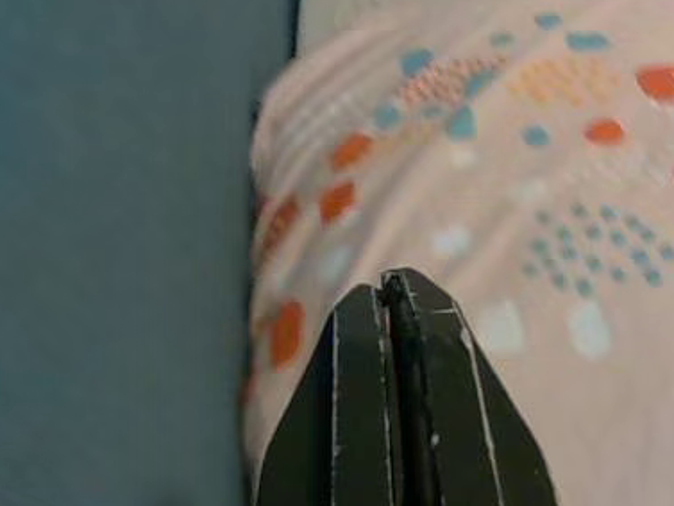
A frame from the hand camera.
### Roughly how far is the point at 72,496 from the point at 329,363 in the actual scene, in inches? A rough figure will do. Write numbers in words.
Seven inches.

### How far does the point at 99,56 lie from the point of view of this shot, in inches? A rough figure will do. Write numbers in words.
Eleven inches.

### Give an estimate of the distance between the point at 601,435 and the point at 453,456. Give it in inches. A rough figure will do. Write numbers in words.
Nine inches.

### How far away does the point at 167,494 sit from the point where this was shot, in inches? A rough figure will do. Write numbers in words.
Eleven inches.

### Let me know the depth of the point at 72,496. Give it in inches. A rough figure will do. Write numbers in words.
Nine inches.

